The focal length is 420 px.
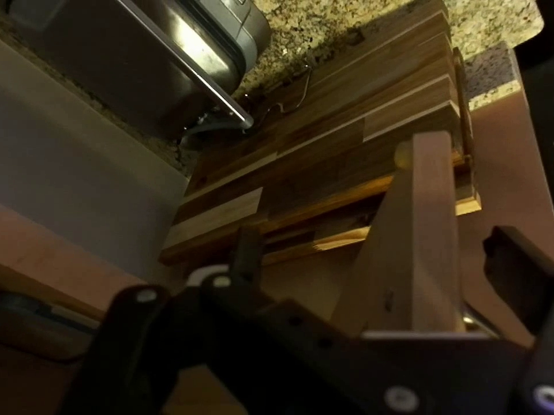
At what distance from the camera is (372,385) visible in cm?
7.0

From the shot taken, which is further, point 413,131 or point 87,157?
point 87,157

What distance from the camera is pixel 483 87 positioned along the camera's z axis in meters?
0.610

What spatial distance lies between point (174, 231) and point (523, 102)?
570 mm

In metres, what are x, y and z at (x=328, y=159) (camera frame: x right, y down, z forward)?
(0.066, -0.061, 0.539)

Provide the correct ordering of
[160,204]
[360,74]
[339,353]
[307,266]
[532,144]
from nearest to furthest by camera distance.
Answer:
[339,353] < [532,144] < [360,74] < [307,266] < [160,204]

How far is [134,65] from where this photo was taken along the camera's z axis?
61.9 centimetres

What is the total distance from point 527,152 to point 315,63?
14.65 inches

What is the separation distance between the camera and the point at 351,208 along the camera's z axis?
54.8 cm

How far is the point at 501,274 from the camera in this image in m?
0.148

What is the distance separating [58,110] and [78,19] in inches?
7.91

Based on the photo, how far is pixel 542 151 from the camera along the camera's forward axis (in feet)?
1.680

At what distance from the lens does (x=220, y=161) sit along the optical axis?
0.768 m

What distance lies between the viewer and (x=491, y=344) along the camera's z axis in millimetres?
92

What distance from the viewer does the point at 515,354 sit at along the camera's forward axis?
3.48 inches

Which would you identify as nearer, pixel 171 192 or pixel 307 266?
pixel 307 266

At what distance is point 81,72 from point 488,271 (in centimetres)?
66.7

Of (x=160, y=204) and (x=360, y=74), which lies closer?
(x=360, y=74)

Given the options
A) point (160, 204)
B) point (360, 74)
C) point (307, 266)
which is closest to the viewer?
point (360, 74)

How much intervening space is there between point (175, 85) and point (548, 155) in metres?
0.511

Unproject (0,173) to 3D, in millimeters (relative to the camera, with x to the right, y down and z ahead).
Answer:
(-404, -50, 640)

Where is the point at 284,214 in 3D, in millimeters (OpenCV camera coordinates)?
(10, 9, 542)

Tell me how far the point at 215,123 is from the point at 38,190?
0.290 m
